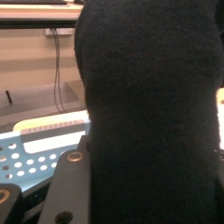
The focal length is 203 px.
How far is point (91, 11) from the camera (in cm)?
6.8
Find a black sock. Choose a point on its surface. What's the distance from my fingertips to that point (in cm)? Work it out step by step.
Where the fingertips would meet: pixel (135, 125), depth ≈ 11.4 cm
Black sock: pixel (150, 116), depth ≈ 5.9 cm
Forward = object depth - fingertip depth = 5.9 - 11.4 = -5.5 cm
Right of the fingertips ≈ 0.0 cm
Down from the fingertips ≈ -0.6 cm
Straight-line distance = √(forward² + right² + down²) = √((-5.5)² + 0.0² + (-0.6)²) = 5.5 cm
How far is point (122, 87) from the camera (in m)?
0.060
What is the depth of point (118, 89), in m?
0.061
